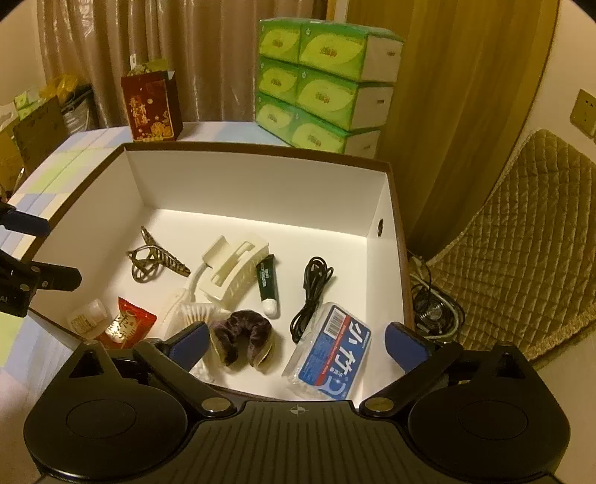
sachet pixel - x=127, y=324
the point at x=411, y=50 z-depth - 41 cm
